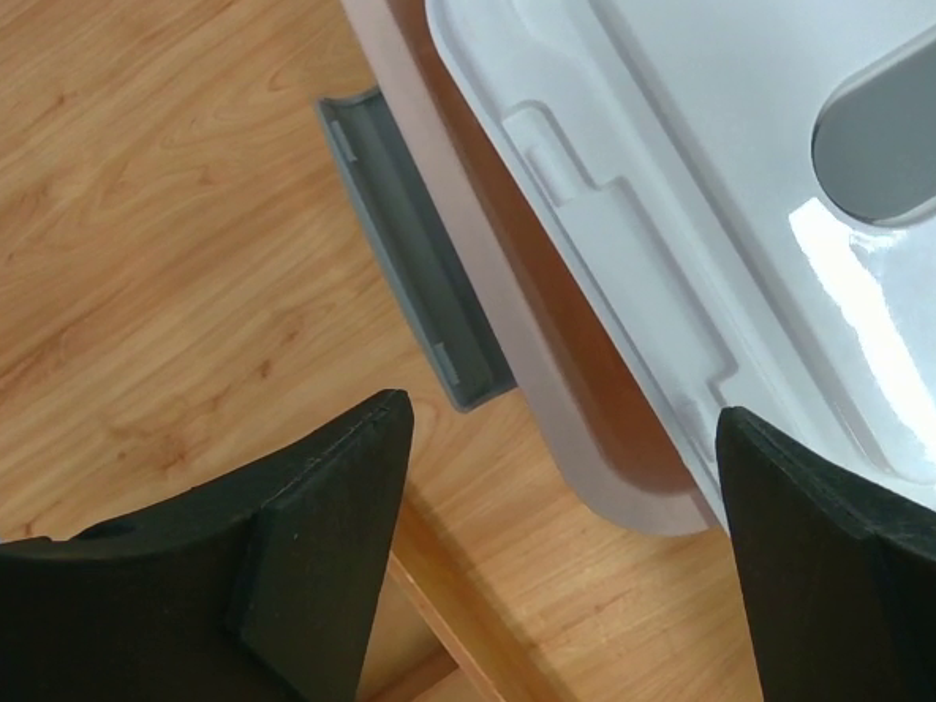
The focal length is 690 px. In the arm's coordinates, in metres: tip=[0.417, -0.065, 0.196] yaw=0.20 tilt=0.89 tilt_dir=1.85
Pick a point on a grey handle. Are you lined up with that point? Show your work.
Grey handle: pixel (410, 245)
Spot straight below the gripper: (574, 400)
Offset right in the image ≈ -0.050 m
Offset up in the image ≈ 0.043 m
Image right, in the arm's axes = (cos(yaw), sin(yaw)) = (cos(0.20), sin(0.20)) = (0.980, 0.199)
Image up, in the arm's axes = (-sin(yaw), cos(yaw)) = (-0.199, 0.980)
Move = offset right * image right + offset up * image up = -0.050 * (0.980, 0.199) + 0.043 * (-0.199, 0.980) = (-0.058, 0.032) m
Goal = tip + move = (0.417, -0.065) + (-0.058, 0.032) = (0.359, -0.033) m
Distance to move = sqrt((-0.058)^2 + 0.032^2) = 0.066 m
Lined up (within 0.02 m)? 0.066 >= 0.02, so no
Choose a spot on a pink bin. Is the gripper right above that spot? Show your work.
Pink bin: pixel (600, 449)
Spot straight below the gripper: (574, 400)
Offset right in the image ≈ 0.006 m
Offset up in the image ≈ -0.014 m
Image right, in the arm's axes = (cos(yaw), sin(yaw)) = (cos(0.20), sin(0.20)) = (0.980, 0.199)
Image up, in the arm's axes = (-sin(yaw), cos(yaw)) = (-0.199, 0.980)
Move = offset right * image right + offset up * image up = 0.006 * (0.980, 0.199) + (-0.014) * (-0.199, 0.980) = (0.009, -0.013) m
Goal = tip + move = (0.417, -0.065) + (0.009, -0.013) = (0.426, -0.078) m
Distance to move = sqrt(0.009^2 + (-0.013)^2) = 0.016 m
Lined up (within 0.02 m)? 0.016 < 0.02, so yes
